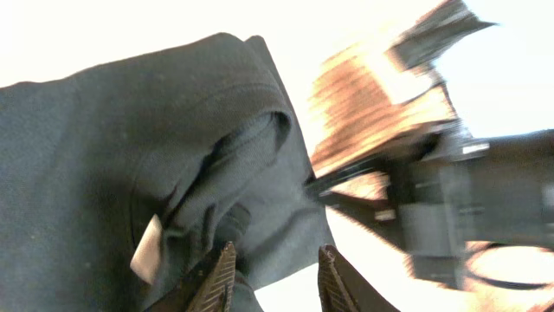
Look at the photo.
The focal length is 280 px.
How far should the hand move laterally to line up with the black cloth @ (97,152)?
11.6cm to the left.
